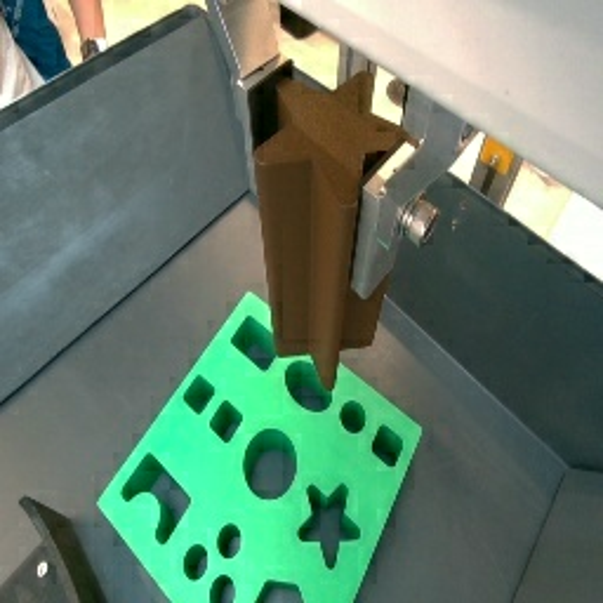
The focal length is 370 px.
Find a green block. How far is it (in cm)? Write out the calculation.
Position in the image: (201, 502)
Edges: (163, 412), (369, 561)
Size in the image = √((369 − 163)² + (561 − 412)²) = 254 px
Real size ≈ 23.1 cm
Depth = focal length × real size / size in the image = 370 × 23.1 / 254 = 33.6 cm
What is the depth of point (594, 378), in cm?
34.7
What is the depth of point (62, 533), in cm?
35.3
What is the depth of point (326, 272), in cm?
13.5
